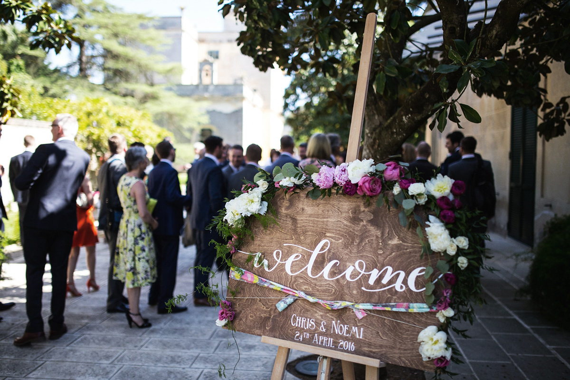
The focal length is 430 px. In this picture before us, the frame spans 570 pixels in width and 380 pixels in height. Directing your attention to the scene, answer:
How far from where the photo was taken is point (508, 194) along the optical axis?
32.6 feet

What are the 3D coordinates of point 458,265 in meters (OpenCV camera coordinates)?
(0.85, 0.37, 2.13)

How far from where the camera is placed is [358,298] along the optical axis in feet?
7.56

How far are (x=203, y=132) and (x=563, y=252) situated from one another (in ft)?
102

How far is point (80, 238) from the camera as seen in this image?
5719mm

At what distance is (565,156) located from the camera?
6.90 meters

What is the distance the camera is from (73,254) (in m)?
5.75

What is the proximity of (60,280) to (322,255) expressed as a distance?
10.2 feet

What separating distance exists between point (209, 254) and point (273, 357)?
6.55 ft

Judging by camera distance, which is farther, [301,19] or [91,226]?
[301,19]

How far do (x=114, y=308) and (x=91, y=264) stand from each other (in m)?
0.97

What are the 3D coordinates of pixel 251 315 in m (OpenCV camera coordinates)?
(-0.20, 0.73, 2.54)

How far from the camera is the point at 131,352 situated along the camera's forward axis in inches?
161

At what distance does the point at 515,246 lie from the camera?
355 inches

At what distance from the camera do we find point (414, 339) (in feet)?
7.16

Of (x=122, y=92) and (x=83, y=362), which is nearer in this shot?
(x=83, y=362)

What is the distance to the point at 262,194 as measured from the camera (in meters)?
2.55

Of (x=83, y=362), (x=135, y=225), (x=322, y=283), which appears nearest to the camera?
(x=322, y=283)

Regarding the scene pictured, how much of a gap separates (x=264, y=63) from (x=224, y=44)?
50.7 meters

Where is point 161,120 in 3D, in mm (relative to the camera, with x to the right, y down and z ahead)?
(-9755, -5486, 34250)

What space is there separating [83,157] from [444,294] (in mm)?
3740

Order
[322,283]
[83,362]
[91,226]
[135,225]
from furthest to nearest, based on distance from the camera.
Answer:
[91,226], [135,225], [83,362], [322,283]

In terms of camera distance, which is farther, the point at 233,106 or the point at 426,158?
the point at 233,106
